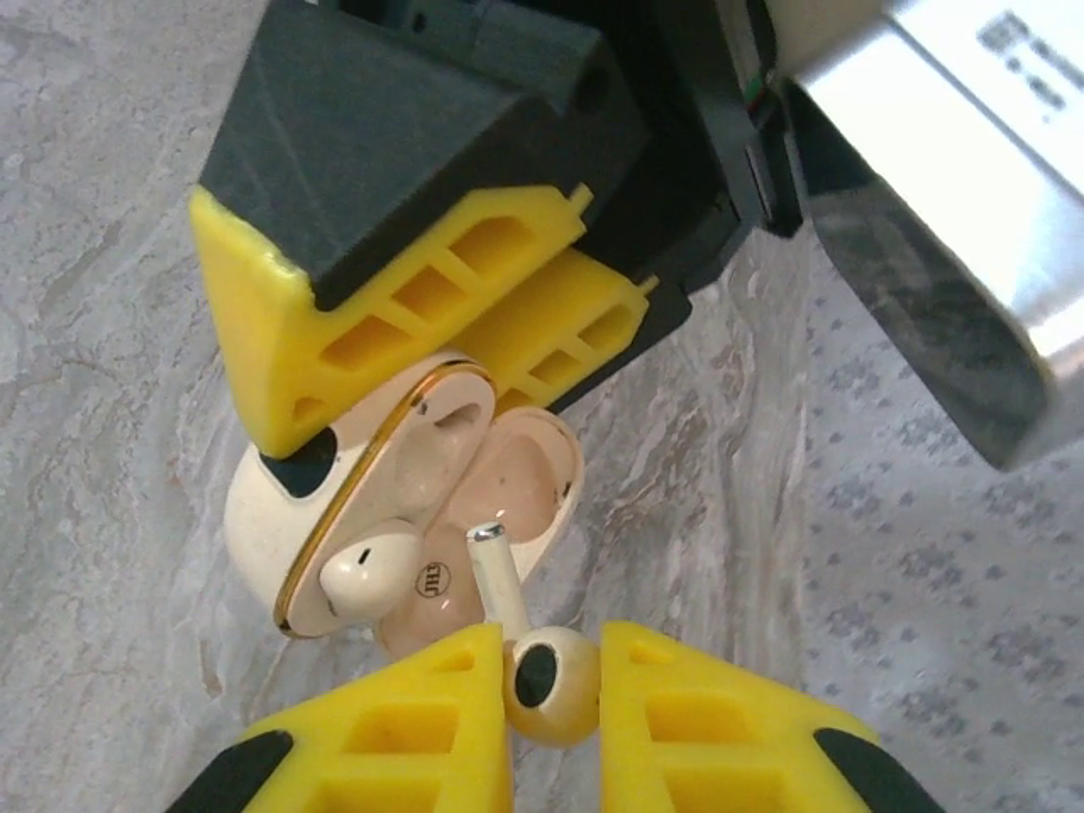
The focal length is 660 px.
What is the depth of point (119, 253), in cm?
25.7
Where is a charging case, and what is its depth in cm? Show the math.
Position in the image: (424, 456)
Endpoints: (253, 589), (570, 432)
Size in pixels = sqrt((570 - 253)^2 + (589 - 432)^2) = 354 px
Actual size: about 5.8 cm
Distance from the camera = focal length * actual size / size in pixels = 660 * 5.8 / 354 = 10.8 cm
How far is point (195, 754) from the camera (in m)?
0.260
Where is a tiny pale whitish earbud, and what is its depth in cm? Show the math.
Position in the image: (366, 576)
Endpoints: (330, 603), (420, 545)
Size in pixels = sqrt((420 - 330)^2 + (603 - 545)^2) = 107 px
Actual size: about 1.6 cm
Distance from the camera = focal length * actual size / size in pixels = 660 * 1.6 / 107 = 9.9 cm
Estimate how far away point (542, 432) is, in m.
0.117
